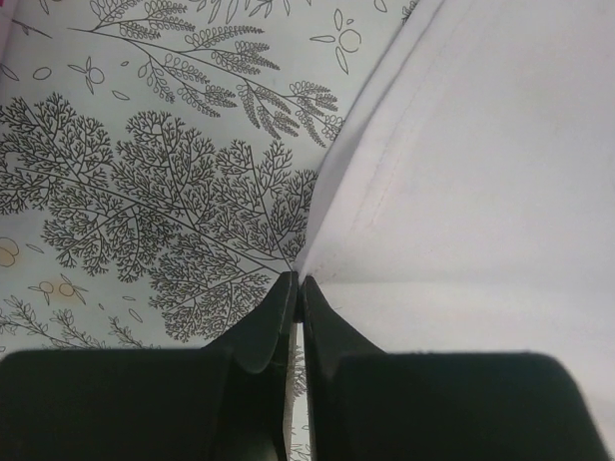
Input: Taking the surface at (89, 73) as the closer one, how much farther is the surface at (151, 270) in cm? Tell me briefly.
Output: Something like 3.0 centimetres.
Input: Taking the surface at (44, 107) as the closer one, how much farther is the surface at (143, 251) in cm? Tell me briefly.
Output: Something like 2.4 centimetres.
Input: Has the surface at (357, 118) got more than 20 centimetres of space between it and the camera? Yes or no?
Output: No
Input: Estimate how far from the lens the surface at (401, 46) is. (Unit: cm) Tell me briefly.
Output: It's about 14.9 centimetres away.
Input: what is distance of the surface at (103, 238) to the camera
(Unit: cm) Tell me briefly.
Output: It's 17.0 centimetres away.
